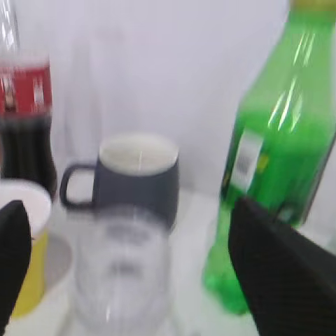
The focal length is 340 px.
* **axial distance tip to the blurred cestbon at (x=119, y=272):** 5.6 in
